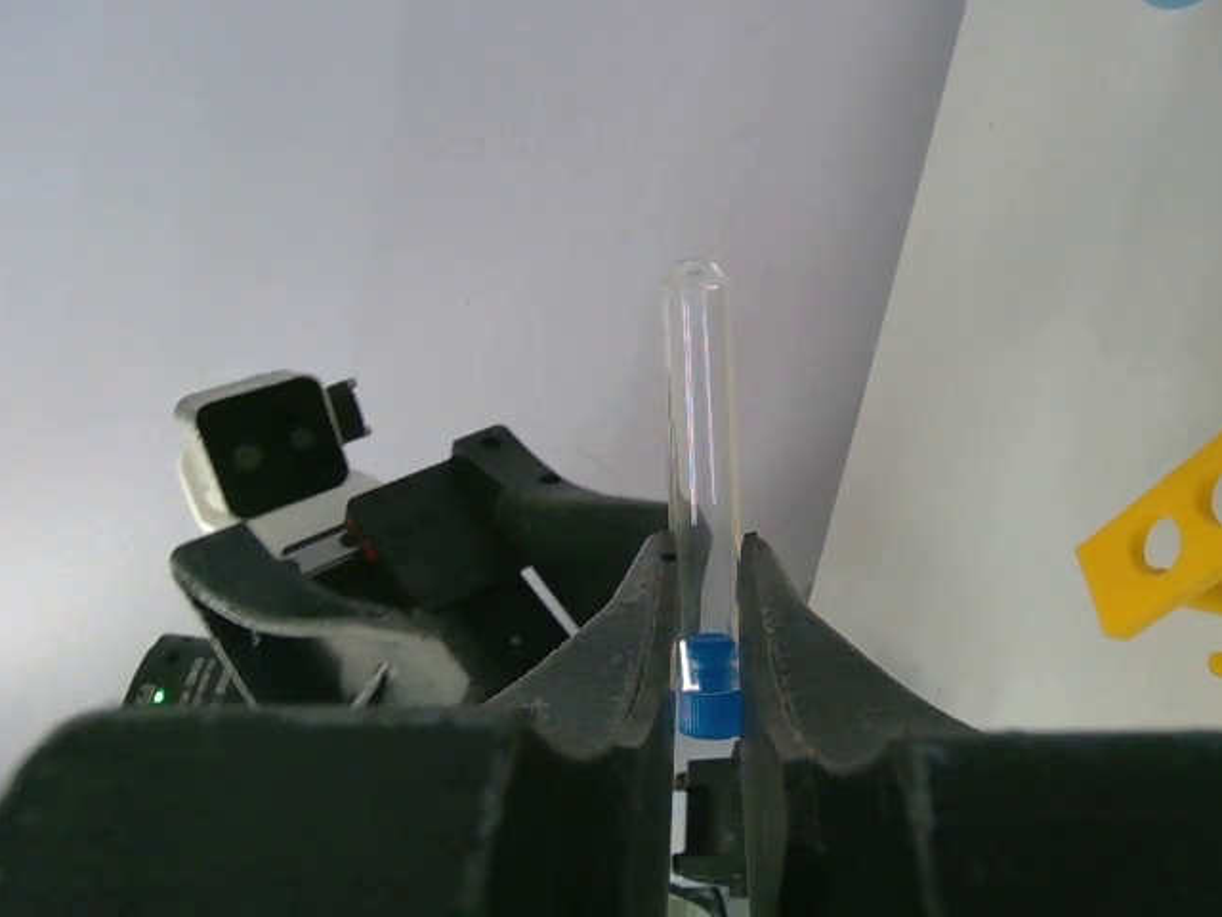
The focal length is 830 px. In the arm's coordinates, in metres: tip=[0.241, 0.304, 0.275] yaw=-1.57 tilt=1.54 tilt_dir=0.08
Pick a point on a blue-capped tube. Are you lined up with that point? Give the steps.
Blue-capped tube: pixel (695, 421)
Going straight down, the gripper lands: right of the picture
Offset right in the picture ≈ 0.021 m, ignoring height (the point only appears left of the landing spot because of the viewpoint)
Offset up in the picture ≈ 0.012 m
Picture right, in the arm's axes = (cos(yaw), sin(yaw)) = (cos(-1.57), sin(-1.57)) = (0.001, -1.000)
Picture up, in the arm's axes = (-sin(yaw), cos(yaw)) = (1.000, 0.001)
Move = offset right × picture right + offset up × picture up = 0.021 × (0.001, -1.000) + 0.012 × (1.000, 0.001) = (0.012, -0.021) m
Goal = tip + move = (0.241, 0.304) + (0.012, -0.021) = (0.253, 0.283) m
Length of the move = √(0.012² + (-0.021)²) = 0.024 m
Lined up (within 0.02 m)? 0.024 ≥ 0.02, so no
